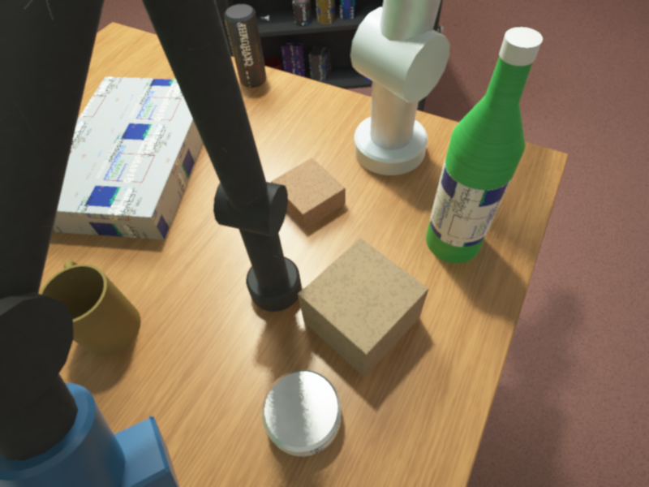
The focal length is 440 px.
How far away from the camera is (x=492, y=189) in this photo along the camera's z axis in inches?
18.55

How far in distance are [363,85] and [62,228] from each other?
1.628m

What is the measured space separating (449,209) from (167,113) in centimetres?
48.4

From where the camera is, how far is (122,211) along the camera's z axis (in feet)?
1.977

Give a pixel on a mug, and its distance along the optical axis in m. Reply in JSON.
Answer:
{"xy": [105, 318], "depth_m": 0.491}

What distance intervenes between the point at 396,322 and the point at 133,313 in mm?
327

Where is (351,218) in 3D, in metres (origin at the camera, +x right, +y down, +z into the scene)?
(0.040, -0.037, 0.646)

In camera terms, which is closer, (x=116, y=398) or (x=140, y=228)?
(x=116, y=398)

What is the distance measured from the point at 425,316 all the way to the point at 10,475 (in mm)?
441

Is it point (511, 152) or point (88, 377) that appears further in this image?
point (88, 377)

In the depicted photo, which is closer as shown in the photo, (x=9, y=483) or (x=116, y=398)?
(x=9, y=483)

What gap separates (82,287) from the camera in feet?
1.752

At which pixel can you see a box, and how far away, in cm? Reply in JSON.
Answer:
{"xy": [311, 192], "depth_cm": 63.0}

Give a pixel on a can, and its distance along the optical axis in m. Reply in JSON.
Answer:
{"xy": [302, 412], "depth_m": 0.460}

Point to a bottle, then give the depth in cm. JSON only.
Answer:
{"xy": [483, 156], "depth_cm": 43.8}

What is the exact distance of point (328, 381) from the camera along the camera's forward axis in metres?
0.480

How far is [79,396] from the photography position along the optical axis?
0.253 meters

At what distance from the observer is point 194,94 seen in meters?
0.295

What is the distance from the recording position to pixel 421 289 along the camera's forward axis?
0.489 meters

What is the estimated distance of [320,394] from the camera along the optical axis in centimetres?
47.0

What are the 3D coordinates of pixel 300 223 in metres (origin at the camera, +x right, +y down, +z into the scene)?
(-0.035, -0.029, 0.640)
